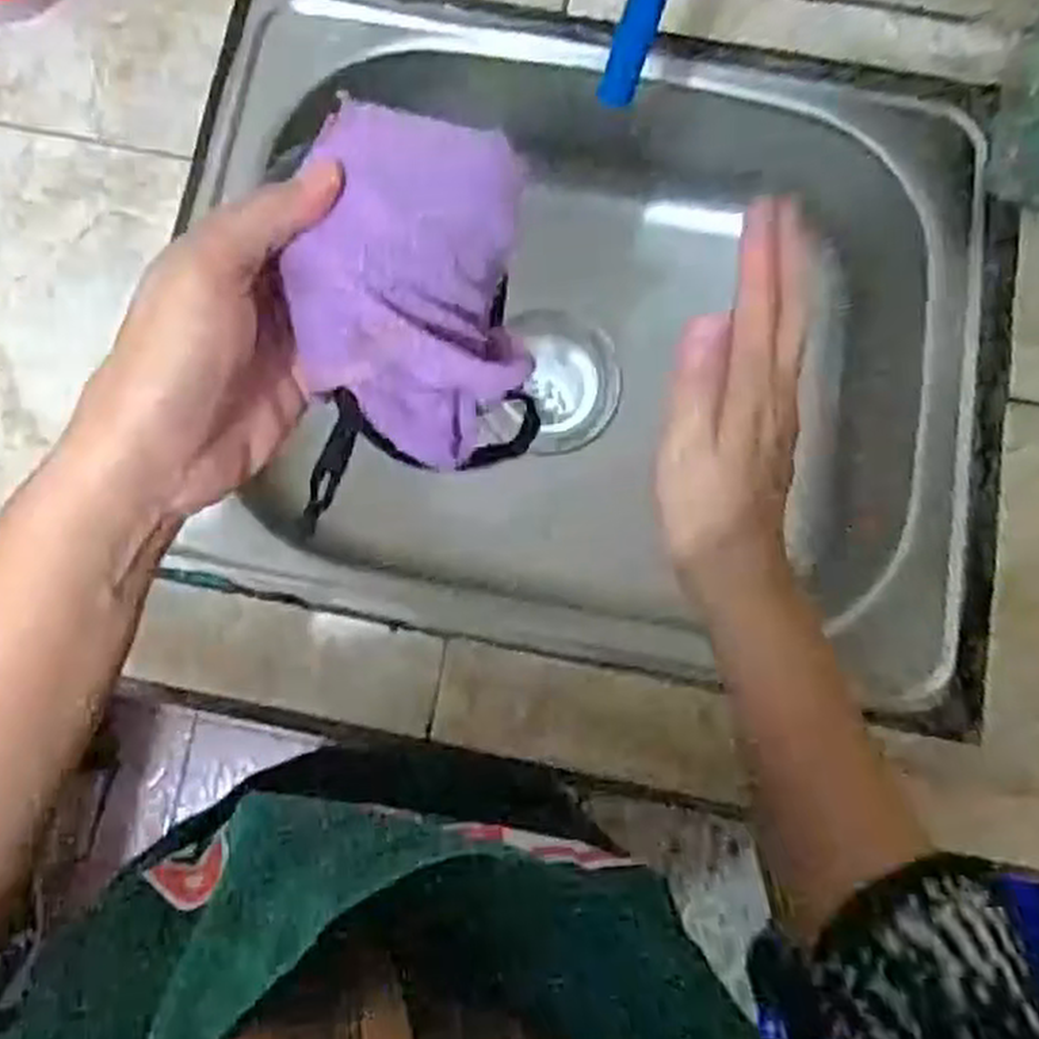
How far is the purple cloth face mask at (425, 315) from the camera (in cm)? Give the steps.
Edges: (395, 109), (420, 470)
Real span ≈ 13.1 cm
Span in the image = √((420 - 395)² + (470 - 109)²) = 362 px
Focal length ≈ 980 px
Depth = focal length × real span / span in the image = 980 × 13.1 / 362 = 35.5 cm
